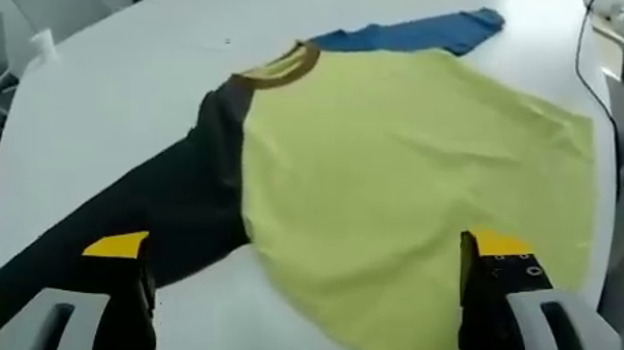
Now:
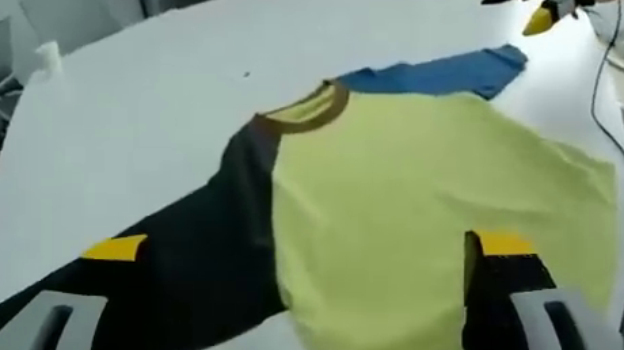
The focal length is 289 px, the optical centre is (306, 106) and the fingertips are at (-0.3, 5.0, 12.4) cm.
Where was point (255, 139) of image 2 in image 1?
[229, 94]
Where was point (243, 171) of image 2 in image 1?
[216, 121]
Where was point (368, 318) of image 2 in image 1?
[328, 250]
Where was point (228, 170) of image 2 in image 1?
[203, 122]
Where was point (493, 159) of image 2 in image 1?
[461, 109]
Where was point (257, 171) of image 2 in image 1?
[228, 120]
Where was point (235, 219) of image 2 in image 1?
[207, 163]
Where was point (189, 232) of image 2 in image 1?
[168, 179]
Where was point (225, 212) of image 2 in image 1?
[200, 159]
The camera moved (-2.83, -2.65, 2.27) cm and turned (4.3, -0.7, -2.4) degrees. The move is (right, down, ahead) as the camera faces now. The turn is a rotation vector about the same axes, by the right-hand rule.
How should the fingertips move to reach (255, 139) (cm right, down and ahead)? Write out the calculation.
In image 1: (229, 94)
Lens distortion: small
With the camera's turn undone = (229, 94) rotated by (-4.3, 0.7, 2.4) degrees = (233, 113)
Disparity in y = 113 - 139 = -26 px
Pixels from centre = 113 - 106 = 7 px
Depth = (focal length * move down - pixels from centre * move ahead) / disparity = (289 * (-2.65) - 7 * 2.27) / (-26) = (-765.85 - 15.89) / (-26) = -781.74 / (-26) = 30.1 cm
Right of the camera = (x - centre x) * depth / focal length = (255 - 306) * 30.1 / 289 = -5.3 cm
Down from the camera = (y - centre y) * depth / focal length = (139 - 106) * 30.1 / 289 = 3.4 cm
From the fingertips = (right, down, depth) - fingertips = (-5.3, 3.4, 30.1) - (-0.3, 5.0, 12.4) = (-5.0, -1.6, 17.7) cm
Between the fingers? no
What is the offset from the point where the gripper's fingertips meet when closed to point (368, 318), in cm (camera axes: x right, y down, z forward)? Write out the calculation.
In image 1: (328, 250)
Lens distortion: too large to triangulate
Depth: about 15.2 cm
Right of the camera: about 4.1 cm
Down from the camera: about 14.1 cm
From the fingertips = (right, down, depth) - fingertips = (4.1, 14.1, 15.2) - (-0.3, 5.0, 12.4) = (4.4, 9.1, 2.8) cm
Between the fingers? no
